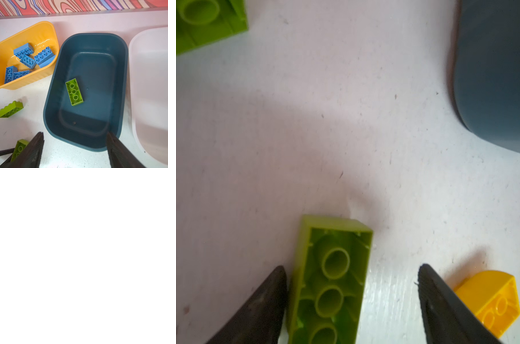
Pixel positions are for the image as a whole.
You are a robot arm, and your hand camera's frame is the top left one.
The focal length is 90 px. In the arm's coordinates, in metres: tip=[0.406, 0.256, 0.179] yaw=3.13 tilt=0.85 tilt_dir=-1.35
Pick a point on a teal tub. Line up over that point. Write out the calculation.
Teal tub: at (94, 61)
Where the gripper would land: (88, 126)
Offset right in the picture ≈ 0.029 m
Offset up in the picture ≈ 0.172 m
Picture right, in the arm's axes = (cos(yaw), sin(yaw)) = (cos(3.13), sin(3.13)) = (-1.000, 0.012)
Picture up, in the arm's axes = (-sin(yaw), cos(yaw)) = (-0.012, -1.000)
Move = offset right × picture right + offset up × picture up = 0.029 × (-1.000, 0.012) + 0.172 × (-0.012, -1.000) = (-0.031, -0.172) m
New position = tip + move = (0.406, 0.256) + (-0.031, -0.172) = (0.375, 0.084) m
Distance to move = √((-0.031)² + (-0.172)²) = 0.175 m
Lined up to begin with (within 0.02 m)? 0.175 ≥ 0.02, so no
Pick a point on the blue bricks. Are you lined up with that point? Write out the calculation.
Blue bricks: at (23, 50)
Where the gripper would land: (88, 126)
Offset right in the picture ≈ -0.212 m
Offset up in the picture ≈ 0.235 m
Picture right, in the arm's axes = (cos(yaw), sin(yaw)) = (cos(3.13), sin(3.13)) = (-1.000, 0.012)
Picture up, in the arm's axes = (-sin(yaw), cos(yaw)) = (-0.012, -1.000)
Move = offset right × picture right + offset up × picture up = -0.212 × (-1.000, 0.012) + 0.235 × (-0.012, -1.000) = (0.209, -0.238) m
New position = tip + move = (0.406, 0.256) + (0.209, -0.238) = (0.615, 0.018) m
Distance to move = √(0.209² + (-0.238)²) = 0.317 m
Lined up (within 0.02 m)? 0.317 ≥ 0.02, so no
